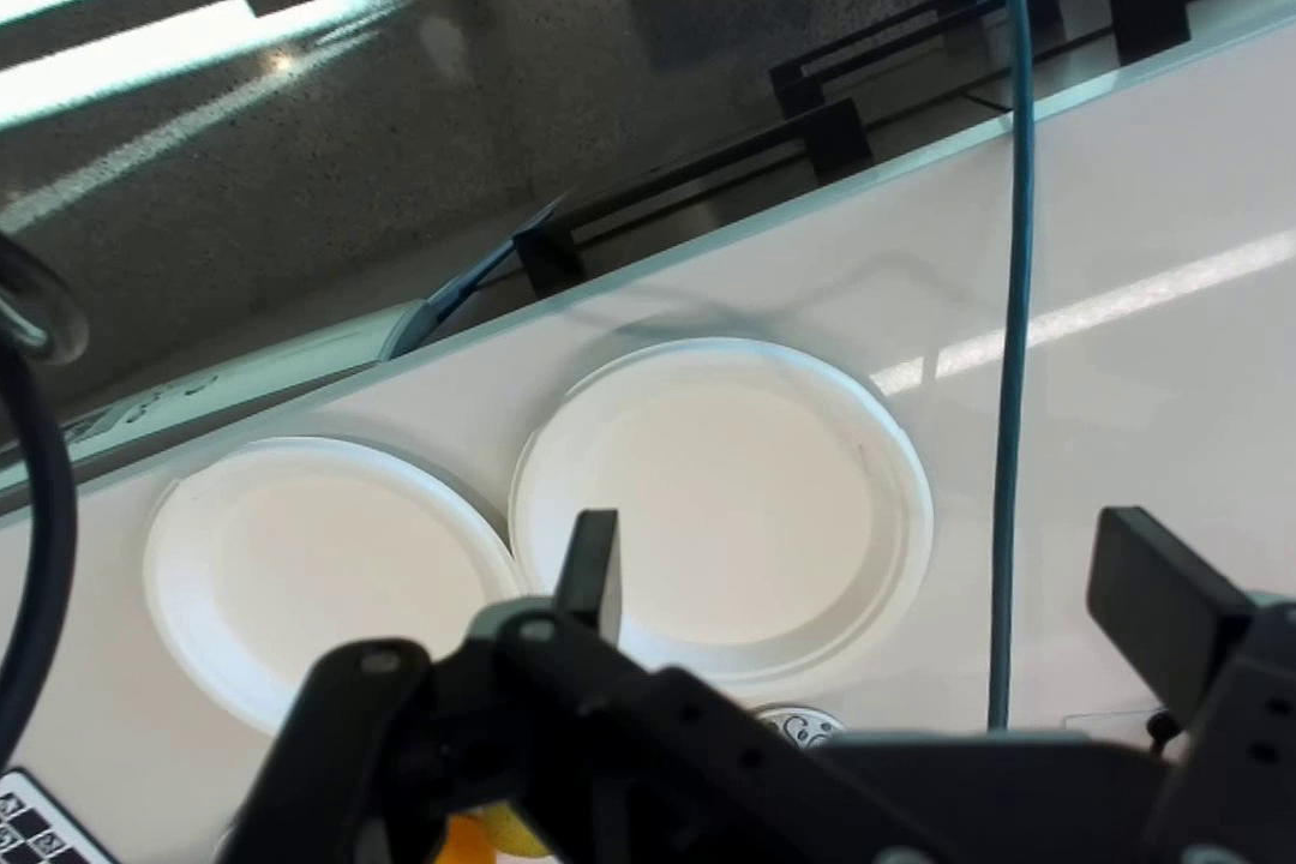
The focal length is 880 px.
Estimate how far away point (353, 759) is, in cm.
9.2
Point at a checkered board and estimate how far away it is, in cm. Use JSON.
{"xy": [22, 828], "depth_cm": 61.4}
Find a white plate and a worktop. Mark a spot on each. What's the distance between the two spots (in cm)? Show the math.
White plate: pixel (724, 503), depth ≈ 47.9 cm
Worktop: pixel (1242, 420), depth ≈ 43.9 cm
Difference in the image plane ≈ 26.1 cm
Depth difference = 47.9 − 43.9 = 4.0 cm
Total distance = √(difference in the image plane² + depth difference²) = √(26.1² + 4.0²) = 26.4 cm
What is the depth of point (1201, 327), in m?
0.420
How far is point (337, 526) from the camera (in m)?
0.504
